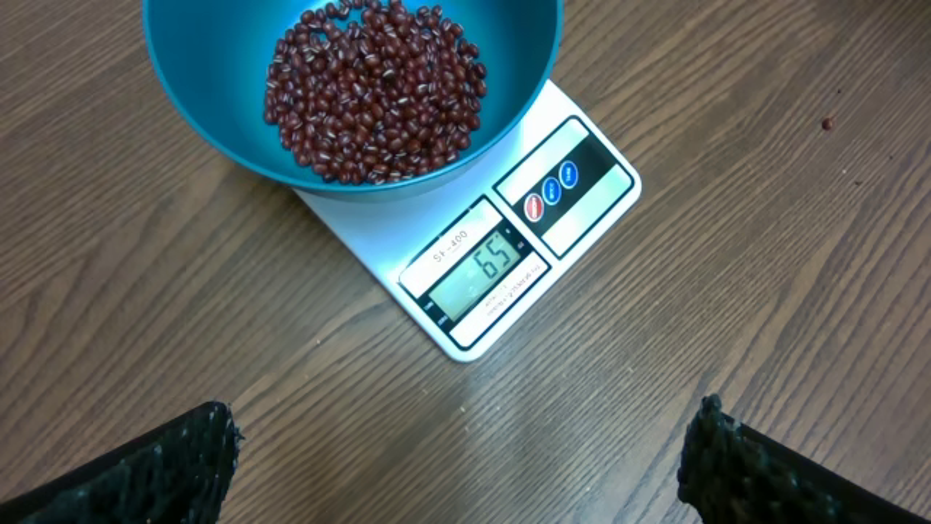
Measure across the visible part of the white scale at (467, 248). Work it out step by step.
Real size ≈ 15.1 cm
Edge pixels: (381, 282), (573, 104)
Apparent size = √((573 - 381)² + (282 - 104)²) = 262 px
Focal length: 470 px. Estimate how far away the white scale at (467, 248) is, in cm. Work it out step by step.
Depth = focal length × real size / apparent size = 470 × 15.1 / 262 = 27.1 cm
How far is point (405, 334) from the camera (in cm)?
26.4
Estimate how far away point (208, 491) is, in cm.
8.6
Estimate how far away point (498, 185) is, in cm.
26.3
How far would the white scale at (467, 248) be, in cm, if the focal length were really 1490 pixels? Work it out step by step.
Depth = focal length × real size / apparent size = 1490 × 15.1 / 262 = 85.9 cm
